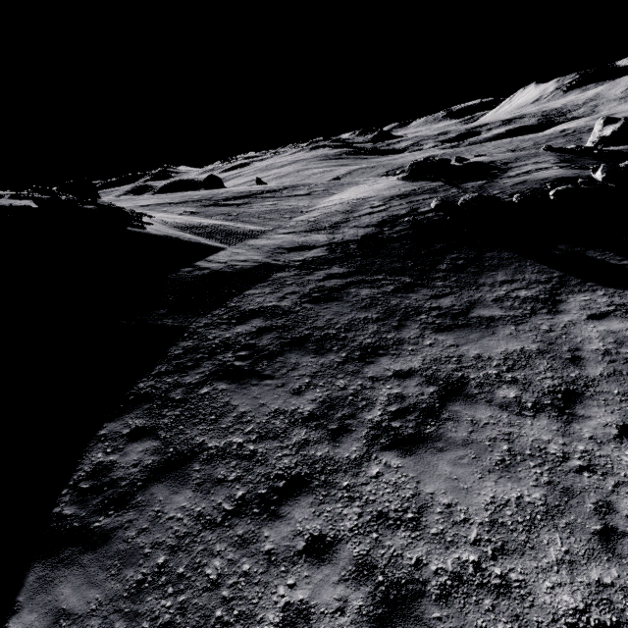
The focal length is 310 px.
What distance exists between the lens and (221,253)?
1493cm

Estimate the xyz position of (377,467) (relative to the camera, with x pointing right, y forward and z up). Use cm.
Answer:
(112, 555, -271)

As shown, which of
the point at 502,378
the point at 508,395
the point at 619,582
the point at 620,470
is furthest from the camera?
the point at 502,378

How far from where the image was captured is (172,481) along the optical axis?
5484 millimetres

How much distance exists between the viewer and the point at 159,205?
26.1m

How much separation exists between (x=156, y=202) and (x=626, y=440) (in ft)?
106

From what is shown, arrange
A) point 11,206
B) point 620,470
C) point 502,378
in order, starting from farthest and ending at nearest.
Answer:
point 11,206 → point 502,378 → point 620,470

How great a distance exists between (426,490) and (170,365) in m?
6.51

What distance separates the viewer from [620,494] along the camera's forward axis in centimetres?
477

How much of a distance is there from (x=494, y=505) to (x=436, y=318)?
5496 millimetres

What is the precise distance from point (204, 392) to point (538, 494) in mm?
6548

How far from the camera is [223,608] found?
13.3ft

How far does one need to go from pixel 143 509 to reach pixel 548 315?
418 inches

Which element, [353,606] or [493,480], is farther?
[493,480]

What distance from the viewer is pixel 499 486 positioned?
16.6ft

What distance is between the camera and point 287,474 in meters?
5.54

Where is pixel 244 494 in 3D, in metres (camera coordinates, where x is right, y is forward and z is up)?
(-1.16, 5.27, -3.02)

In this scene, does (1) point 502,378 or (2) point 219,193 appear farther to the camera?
(2) point 219,193

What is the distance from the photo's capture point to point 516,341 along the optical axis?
8.09 metres

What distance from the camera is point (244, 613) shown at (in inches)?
157

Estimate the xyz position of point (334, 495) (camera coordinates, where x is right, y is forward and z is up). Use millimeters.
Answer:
(333, 5203, -3000)

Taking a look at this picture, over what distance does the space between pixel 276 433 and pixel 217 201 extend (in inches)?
983

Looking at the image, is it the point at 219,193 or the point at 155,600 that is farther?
the point at 219,193
